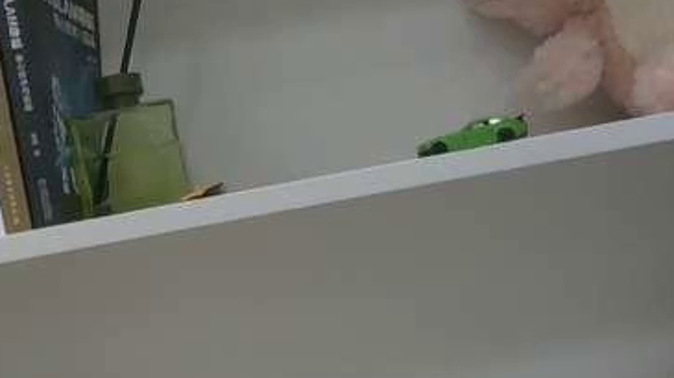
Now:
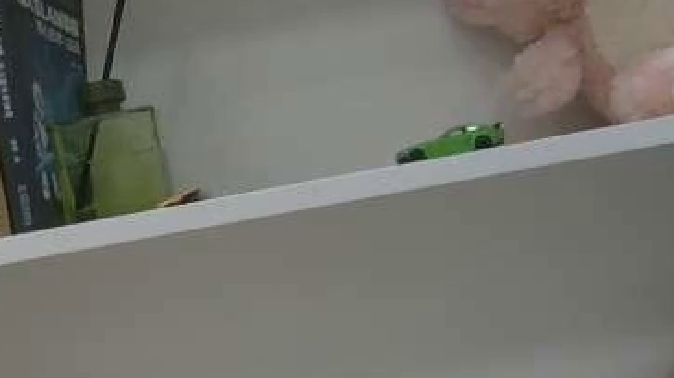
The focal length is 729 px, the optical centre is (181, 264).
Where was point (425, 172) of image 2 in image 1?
[446, 165]
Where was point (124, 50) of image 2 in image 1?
[142, 43]
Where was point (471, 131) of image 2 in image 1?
[494, 124]
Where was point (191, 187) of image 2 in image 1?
[212, 181]
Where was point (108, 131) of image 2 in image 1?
[125, 125]
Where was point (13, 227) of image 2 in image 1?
[33, 222]
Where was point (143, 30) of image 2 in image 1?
[158, 23]
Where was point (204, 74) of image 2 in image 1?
[219, 68]
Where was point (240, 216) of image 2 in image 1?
[265, 209]
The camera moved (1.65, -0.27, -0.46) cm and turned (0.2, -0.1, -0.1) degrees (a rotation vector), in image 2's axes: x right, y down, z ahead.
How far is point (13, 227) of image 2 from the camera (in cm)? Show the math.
Same point in image 1: (33, 222)
Lens distortion: small
Without the rotation = (33, 222) rotated by (-0.2, 0.1, 0.1) degrees = (34, 224)
Parallax in x = 34 - 13 = 21 px
Pixels from centre = 34 - 181 = -147 px
Depth = (focal length · move right - pixels from centre · move ahead) / parallax = (729 · 1.65 - (-147) · (-0.46)) / 21 = (1202.85 - 67.62) / 21 = 1135.23 / 21 = 54.1 cm
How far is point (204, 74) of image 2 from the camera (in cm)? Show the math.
Same point in image 1: (219, 68)
Lens distortion: small
Without the rotation = (219, 68) rotated by (-0.2, 0.1, 0.1) degrees = (221, 71)
Parallax in x = 221 - 204 = 17 px
Pixels from centre = 221 - 181 = 40 px
Depth = (focal length · move right - pixels from centre · move ahead) / parallax = (729 · 1.65 - 40 · (-0.46)) / 17 = (1202.85 - (-18.4)) / 17 = 1221.25 / 17 = 71.8 cm
